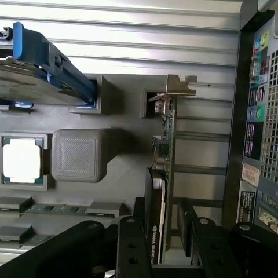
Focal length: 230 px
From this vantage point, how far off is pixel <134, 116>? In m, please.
0.263 metres.

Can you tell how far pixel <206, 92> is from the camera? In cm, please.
26.4 centimetres.

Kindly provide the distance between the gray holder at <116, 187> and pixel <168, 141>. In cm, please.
10.6 centimetres.

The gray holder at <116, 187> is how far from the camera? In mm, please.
267 millimetres.

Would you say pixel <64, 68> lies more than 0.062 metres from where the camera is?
Yes.

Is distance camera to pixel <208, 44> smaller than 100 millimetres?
No.

